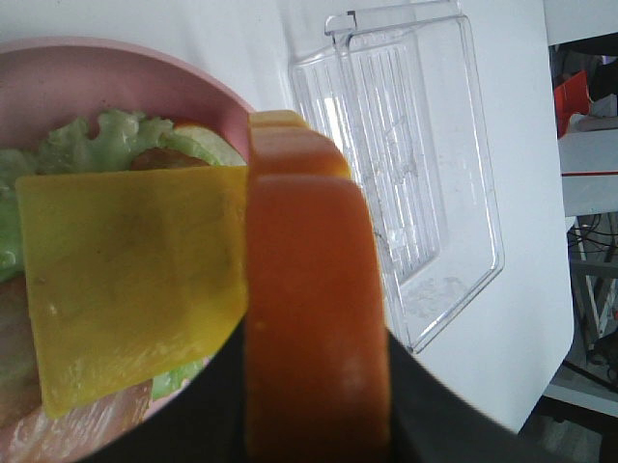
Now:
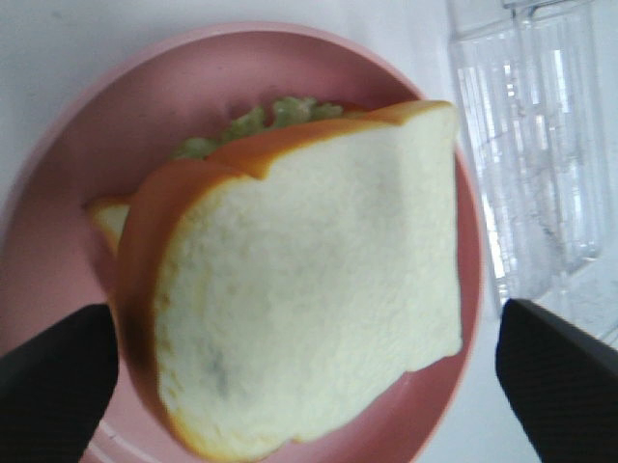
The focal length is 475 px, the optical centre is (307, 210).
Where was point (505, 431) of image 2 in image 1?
hidden
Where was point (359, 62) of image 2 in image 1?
[189, 79]
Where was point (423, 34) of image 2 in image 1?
[262, 57]
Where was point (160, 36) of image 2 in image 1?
out of view
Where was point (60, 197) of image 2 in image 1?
out of view
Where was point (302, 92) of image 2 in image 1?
[134, 106]
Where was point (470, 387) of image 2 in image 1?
hidden
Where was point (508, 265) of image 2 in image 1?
hidden
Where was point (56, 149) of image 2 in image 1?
out of view
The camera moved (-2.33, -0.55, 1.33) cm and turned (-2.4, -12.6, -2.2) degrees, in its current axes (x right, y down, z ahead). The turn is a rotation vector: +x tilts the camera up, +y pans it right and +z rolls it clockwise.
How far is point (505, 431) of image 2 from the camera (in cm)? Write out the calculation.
Same point in image 1: hidden, so can't triangulate
Depth by eye ≈ 31.6 cm
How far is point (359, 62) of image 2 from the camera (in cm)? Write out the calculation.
Same point in image 1: (189, 79)
Lens distortion: small
Corrected for the turn = (189, 79) rotated by (2.4, 12.6, 2.2) degrees = (300, 59)
Shift in x = 300 − 359 = -59 px
Pixels from centre = 300 − 307 = -7 px
Depth = (focal length × move right − pixels from centre × move ahead) ÷ shift = (475 × (-2.33) − (-7) × 1.33) ÷ (-59) = (-1106.75 − (-9.31)) ÷ (-59) = -1097.44 ÷ (-59) = 18.6 cm
